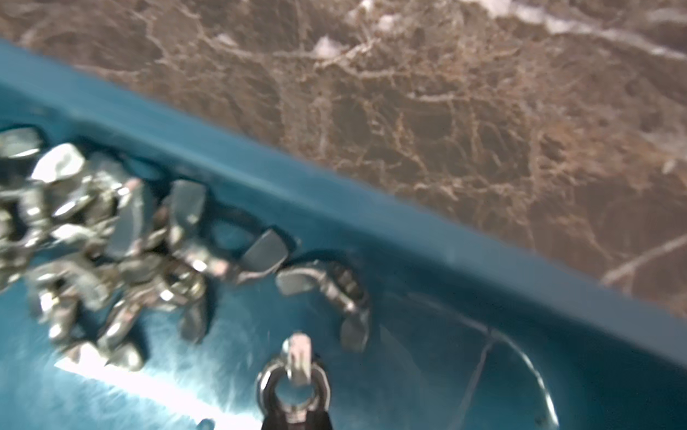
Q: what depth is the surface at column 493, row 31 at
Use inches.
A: 4.9 in.
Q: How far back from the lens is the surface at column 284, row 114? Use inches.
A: 4.6 in.
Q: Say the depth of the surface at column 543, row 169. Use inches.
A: 5.0 in.
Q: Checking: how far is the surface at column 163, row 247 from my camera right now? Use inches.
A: 4.1 in.
